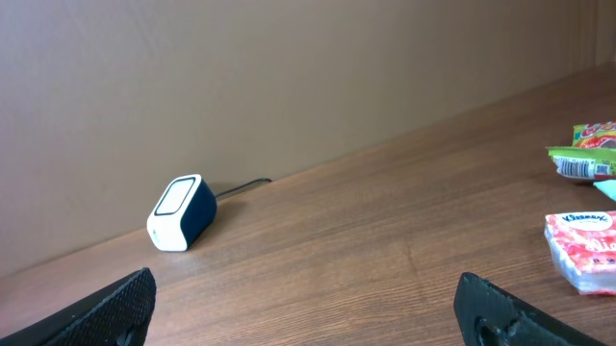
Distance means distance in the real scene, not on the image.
Give an estimate of the distance between the point at (479, 17) and the point at (243, 226). Tell me briefly.
I get 52.8 cm.

Of the point at (243, 226) and the point at (150, 158), is the latter farther from the camera? (yes/no)
yes

Need depth of the point at (479, 17) from the camera. Tell me briefly.
51.6 cm, roughly.

